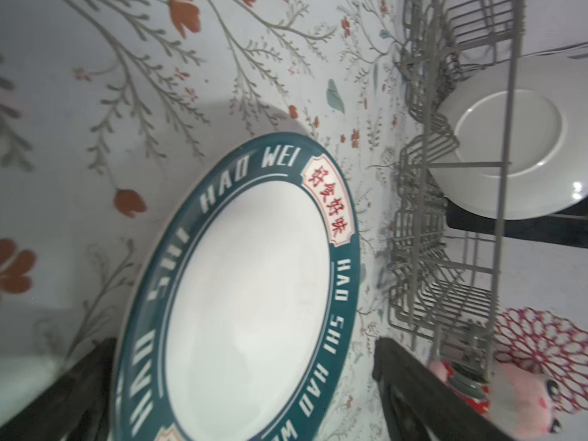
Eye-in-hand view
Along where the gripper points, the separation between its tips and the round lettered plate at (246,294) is 3.5 cm.
